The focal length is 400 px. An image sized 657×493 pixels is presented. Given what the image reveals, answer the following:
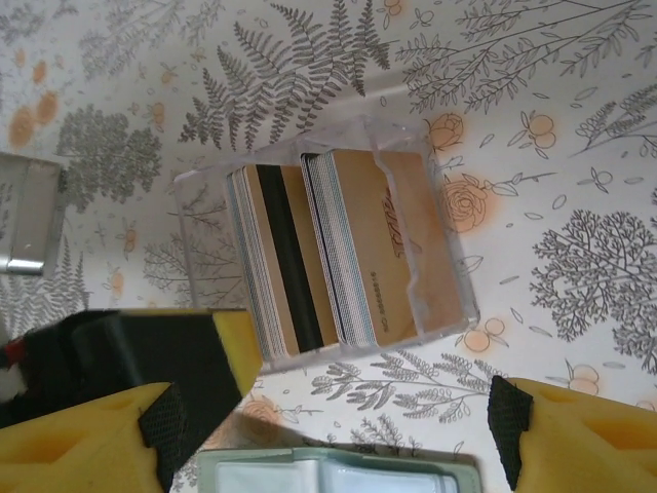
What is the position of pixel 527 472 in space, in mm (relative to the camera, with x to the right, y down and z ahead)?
(38, 45, 78)

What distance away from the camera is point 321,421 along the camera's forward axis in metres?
0.229

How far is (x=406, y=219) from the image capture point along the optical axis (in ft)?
0.597

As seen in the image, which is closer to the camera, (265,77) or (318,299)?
(318,299)

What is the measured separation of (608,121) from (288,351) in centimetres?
17.2

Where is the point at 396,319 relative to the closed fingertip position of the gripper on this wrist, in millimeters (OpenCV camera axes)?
(25, -6, 66)

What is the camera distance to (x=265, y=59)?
0.258 metres

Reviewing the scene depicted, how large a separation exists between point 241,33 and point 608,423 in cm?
28.5

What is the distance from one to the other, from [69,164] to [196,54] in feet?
0.508

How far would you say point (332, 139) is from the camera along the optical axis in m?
0.235

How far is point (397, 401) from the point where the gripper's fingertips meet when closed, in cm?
13.1

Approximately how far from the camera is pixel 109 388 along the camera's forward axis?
5.23 inches

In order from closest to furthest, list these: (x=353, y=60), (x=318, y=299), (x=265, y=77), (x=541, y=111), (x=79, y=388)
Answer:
1. (x=79, y=388)
2. (x=318, y=299)
3. (x=541, y=111)
4. (x=353, y=60)
5. (x=265, y=77)

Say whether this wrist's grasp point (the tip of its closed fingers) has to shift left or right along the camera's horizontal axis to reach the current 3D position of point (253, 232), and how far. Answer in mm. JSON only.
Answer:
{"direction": "left", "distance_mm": 33}

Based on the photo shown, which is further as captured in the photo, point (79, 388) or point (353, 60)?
point (353, 60)

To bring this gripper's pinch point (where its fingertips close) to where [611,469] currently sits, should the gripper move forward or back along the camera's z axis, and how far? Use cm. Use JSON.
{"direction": "back", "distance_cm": 3.8}

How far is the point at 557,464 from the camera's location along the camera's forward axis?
0.068 m

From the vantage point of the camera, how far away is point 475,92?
0.662ft

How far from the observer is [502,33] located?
0.649ft

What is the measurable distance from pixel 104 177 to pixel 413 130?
249 millimetres

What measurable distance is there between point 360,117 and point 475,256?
0.100 m

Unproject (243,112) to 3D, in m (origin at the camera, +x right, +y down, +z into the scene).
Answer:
(-0.058, -0.088, 0.263)

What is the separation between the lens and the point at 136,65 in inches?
12.19

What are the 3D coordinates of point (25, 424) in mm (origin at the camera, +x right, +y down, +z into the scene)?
(-54, 32, 70)

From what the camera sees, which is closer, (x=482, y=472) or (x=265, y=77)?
(x=482, y=472)

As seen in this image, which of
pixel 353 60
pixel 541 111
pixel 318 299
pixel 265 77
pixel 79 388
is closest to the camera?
pixel 79 388

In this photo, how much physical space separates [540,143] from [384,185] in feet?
0.262
